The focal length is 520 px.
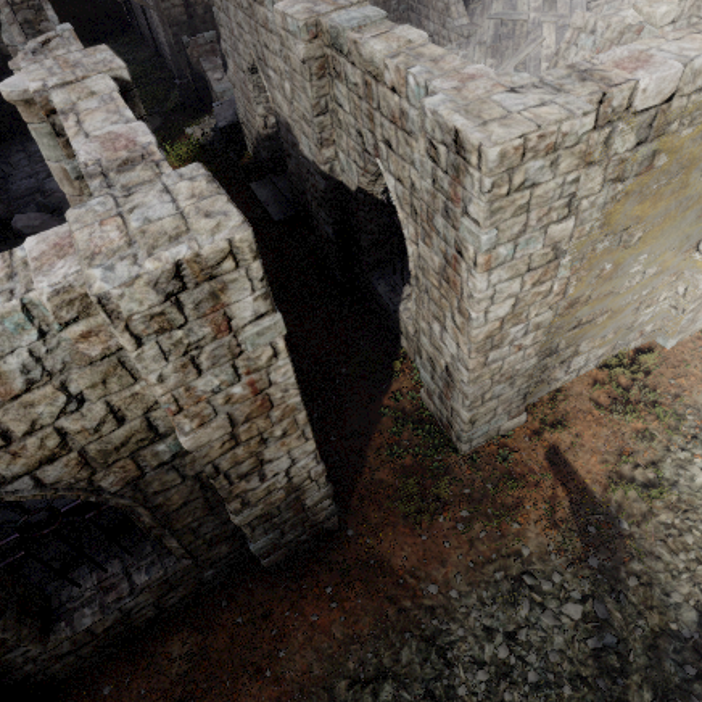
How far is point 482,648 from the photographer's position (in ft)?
25.2

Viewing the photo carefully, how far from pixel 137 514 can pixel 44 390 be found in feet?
8.23

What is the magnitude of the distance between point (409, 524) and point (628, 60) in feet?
23.8

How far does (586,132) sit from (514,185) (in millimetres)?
916

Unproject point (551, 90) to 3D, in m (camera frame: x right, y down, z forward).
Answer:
(2.15, -2.81, 5.34)

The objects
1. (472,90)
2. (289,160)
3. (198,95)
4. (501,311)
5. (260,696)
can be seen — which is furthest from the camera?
(198,95)

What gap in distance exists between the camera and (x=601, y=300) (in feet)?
27.5

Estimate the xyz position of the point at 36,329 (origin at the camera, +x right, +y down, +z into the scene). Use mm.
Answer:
(-2488, -187, 3981)

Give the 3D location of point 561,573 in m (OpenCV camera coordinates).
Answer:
(3.07, 3.21, 8.13)

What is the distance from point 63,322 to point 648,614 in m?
8.24

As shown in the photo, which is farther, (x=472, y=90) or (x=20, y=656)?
(x=20, y=656)

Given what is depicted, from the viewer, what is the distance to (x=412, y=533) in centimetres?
877

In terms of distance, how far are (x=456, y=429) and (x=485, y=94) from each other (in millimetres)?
5584

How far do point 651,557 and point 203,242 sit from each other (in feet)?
26.0

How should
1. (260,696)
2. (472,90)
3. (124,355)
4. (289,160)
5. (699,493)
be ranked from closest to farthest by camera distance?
1. (124,355)
2. (472,90)
3. (260,696)
4. (699,493)
5. (289,160)

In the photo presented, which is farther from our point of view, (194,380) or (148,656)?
(148,656)

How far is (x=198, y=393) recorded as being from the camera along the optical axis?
4919 mm

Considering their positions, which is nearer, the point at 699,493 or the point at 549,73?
the point at 549,73

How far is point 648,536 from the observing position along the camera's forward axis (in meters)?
8.29

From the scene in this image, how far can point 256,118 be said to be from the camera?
1450 cm

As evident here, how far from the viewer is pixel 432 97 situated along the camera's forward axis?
216 inches

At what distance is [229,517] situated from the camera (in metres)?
7.46

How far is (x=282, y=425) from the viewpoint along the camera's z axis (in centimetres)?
603
